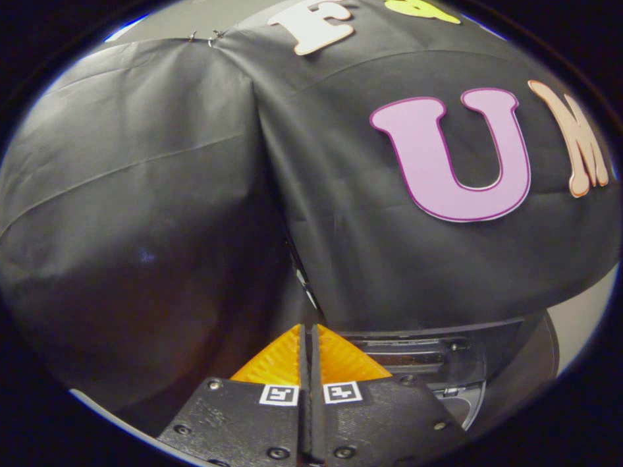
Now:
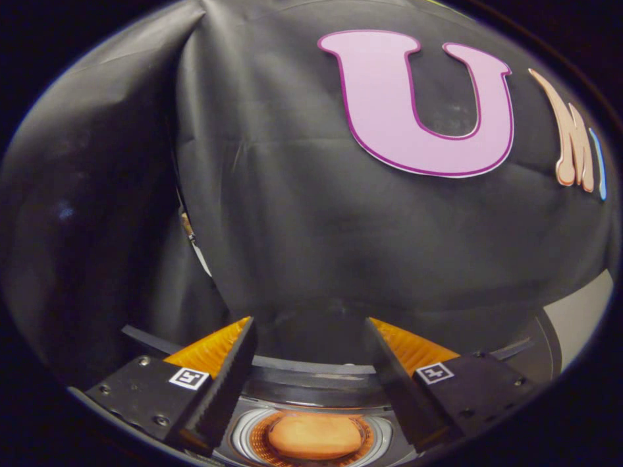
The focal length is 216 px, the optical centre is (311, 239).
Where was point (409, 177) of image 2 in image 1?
[458, 225]
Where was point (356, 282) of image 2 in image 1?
[434, 303]
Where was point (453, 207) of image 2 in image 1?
[490, 244]
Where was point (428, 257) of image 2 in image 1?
[480, 280]
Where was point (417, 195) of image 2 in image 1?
[466, 241]
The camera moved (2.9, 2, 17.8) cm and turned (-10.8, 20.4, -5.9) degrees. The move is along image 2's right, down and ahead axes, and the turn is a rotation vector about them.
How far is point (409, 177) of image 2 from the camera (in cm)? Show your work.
In image 1: (458, 225)
Lens distortion: too large to triangulate
Depth by eye ≈ 24.6 cm
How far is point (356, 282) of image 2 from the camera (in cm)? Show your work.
In image 1: (434, 303)
Lens distortion: too large to triangulate
Depth by eye ≈ 34.8 cm
